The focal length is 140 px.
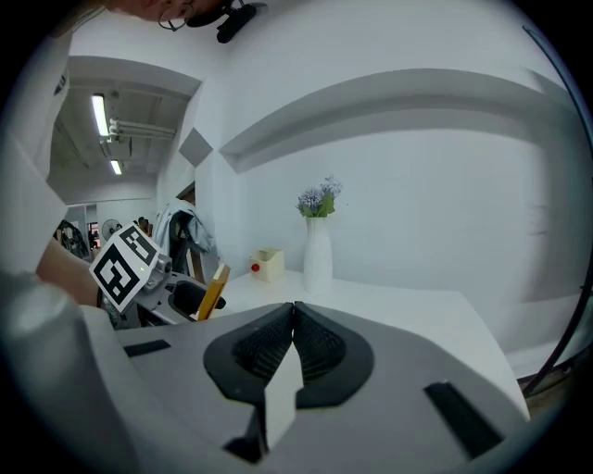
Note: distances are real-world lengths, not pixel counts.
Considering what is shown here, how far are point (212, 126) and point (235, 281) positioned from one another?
1.020 meters

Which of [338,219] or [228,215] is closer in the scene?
[338,219]

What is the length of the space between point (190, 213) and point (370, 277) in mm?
868

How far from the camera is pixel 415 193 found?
432 mm

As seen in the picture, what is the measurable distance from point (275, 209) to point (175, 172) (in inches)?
83.05

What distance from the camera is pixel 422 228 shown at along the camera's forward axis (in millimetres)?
433

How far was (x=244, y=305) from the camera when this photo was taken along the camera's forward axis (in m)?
0.376

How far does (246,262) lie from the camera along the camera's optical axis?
0.999 metres

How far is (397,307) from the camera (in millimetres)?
307

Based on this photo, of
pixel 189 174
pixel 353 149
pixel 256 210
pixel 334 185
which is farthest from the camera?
pixel 189 174

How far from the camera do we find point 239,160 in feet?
3.024

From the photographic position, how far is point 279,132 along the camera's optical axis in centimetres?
71.0

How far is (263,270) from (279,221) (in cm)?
34.6

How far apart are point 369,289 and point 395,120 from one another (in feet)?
2.238

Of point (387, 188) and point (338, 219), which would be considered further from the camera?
point (338, 219)

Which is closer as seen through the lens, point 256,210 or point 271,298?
point 271,298

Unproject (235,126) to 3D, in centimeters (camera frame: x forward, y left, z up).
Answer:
(67.6, 37.3, 65.6)

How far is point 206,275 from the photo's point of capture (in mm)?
1011

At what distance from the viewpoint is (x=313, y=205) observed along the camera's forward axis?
0.371 metres

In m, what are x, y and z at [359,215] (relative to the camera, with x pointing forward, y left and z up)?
(0.561, -0.264, 0.085)

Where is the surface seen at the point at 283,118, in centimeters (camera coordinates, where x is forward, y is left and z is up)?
(58.0, 6.9, 58.9)

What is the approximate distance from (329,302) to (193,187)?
1.810 metres

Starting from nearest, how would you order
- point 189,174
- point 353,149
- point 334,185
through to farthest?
point 334,185 → point 353,149 → point 189,174
